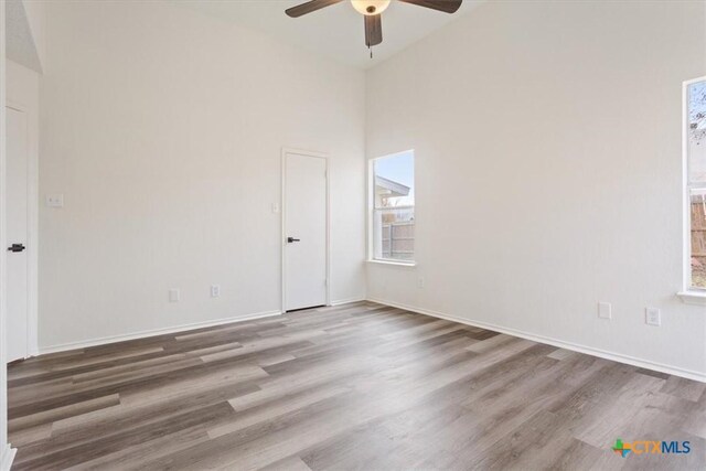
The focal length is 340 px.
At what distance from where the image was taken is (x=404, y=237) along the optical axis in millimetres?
4820

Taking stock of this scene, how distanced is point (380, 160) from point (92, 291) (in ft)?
12.7

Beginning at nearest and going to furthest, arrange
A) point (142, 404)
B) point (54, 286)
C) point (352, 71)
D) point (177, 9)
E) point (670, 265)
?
point (142, 404)
point (670, 265)
point (54, 286)
point (177, 9)
point (352, 71)

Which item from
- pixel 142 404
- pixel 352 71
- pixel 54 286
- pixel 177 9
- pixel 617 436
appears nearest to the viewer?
pixel 617 436

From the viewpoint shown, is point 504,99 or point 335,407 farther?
point 504,99

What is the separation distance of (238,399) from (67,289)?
2.18 meters

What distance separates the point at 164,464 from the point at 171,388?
85cm

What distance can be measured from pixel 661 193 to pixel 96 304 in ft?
16.1

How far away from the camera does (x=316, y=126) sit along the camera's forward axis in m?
4.75

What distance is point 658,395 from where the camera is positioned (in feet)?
7.28

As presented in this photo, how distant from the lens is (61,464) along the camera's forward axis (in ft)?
5.23

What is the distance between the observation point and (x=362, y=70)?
17.1 feet

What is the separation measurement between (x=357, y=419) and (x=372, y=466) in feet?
1.26

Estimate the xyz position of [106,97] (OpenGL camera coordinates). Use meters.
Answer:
(-2.38, 1.33, -3.30)

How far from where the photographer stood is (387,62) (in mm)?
4883

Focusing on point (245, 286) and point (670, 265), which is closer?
point (670, 265)

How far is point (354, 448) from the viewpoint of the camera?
1.71 meters

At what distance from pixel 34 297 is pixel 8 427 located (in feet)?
4.84

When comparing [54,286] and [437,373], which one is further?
[54,286]

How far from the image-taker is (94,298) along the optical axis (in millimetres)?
3260

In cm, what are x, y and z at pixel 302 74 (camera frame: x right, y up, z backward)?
(-67, 216, -460)

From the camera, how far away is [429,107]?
4.31 m

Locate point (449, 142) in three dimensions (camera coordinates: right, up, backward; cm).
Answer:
(115, 110, -407)
